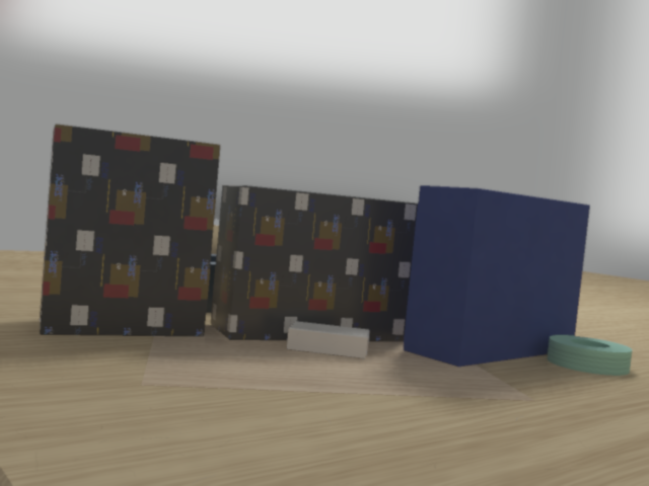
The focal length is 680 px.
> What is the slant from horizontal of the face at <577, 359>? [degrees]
90
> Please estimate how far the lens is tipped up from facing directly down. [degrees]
87
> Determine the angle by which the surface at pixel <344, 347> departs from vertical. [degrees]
0
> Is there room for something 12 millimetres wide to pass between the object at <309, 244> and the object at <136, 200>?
Yes.
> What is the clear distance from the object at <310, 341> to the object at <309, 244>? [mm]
4
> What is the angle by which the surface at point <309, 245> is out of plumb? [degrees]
0
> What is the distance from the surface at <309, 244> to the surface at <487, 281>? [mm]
146
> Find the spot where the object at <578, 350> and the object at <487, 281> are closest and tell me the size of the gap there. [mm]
5
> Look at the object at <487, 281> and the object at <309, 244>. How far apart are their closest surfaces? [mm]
25
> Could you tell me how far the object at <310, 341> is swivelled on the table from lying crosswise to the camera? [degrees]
7
